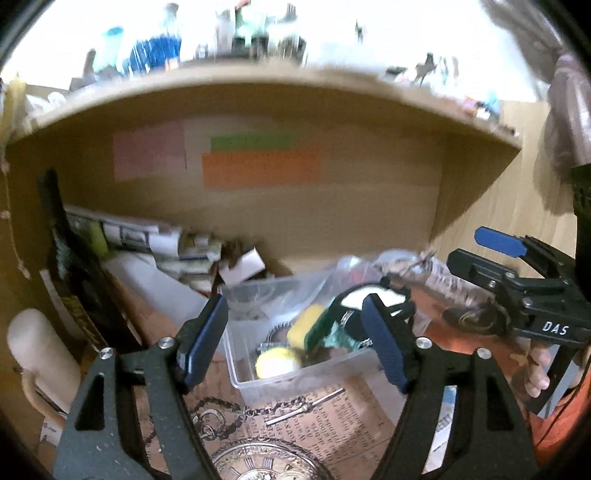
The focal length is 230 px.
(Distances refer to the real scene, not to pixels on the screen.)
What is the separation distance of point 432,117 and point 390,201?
0.245 metres

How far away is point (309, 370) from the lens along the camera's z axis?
0.193 m

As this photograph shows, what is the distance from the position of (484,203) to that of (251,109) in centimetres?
46.5

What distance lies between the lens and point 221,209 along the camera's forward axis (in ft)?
1.255

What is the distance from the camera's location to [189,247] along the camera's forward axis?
32.0 centimetres

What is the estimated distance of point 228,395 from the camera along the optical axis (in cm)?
22.1

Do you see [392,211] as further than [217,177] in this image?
Yes

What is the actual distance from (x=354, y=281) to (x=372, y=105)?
0.939 feet

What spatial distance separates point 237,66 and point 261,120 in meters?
0.220

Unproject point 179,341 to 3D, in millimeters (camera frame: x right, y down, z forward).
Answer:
(-44, 39, 72)

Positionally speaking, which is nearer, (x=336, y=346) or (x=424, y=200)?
(x=336, y=346)

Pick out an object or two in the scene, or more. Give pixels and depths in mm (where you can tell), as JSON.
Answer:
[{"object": "pale cylinder", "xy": [41, 355]}, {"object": "clear plastic bin", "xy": [296, 380]}, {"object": "wooden shelf", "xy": [259, 79], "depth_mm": 140}]

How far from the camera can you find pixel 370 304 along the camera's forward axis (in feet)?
0.330

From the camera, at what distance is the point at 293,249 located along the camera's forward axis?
44.6cm

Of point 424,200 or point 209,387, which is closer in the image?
point 209,387

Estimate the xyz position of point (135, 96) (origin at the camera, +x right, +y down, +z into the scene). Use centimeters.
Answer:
(-13.5, -12.0, 12.7)

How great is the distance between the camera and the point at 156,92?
133 millimetres

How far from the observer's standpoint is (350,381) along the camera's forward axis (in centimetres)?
24.2
